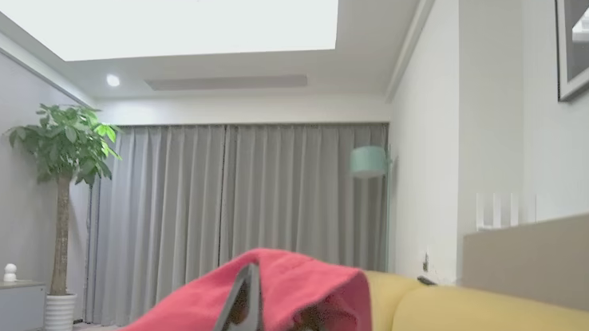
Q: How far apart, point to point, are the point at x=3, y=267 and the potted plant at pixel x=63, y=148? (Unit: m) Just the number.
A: 1.02
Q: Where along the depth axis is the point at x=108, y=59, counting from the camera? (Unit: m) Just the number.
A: 3.40
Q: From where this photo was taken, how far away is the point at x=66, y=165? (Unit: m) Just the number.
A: 3.17
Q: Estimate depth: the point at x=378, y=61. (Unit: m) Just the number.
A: 3.38
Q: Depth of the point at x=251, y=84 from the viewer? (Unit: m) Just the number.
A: 3.84
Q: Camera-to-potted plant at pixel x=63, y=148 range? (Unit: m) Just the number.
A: 3.08
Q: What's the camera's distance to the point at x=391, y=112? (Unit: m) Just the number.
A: 3.83
